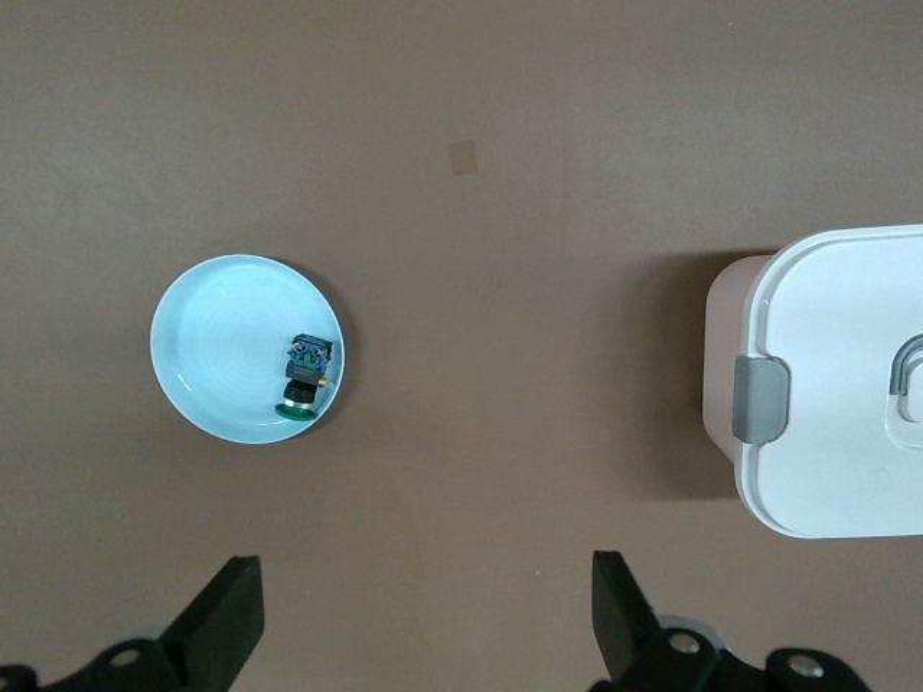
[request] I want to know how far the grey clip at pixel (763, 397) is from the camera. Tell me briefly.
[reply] About 0.404 m from the camera.
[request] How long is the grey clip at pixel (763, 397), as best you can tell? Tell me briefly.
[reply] 0.067 m or so.
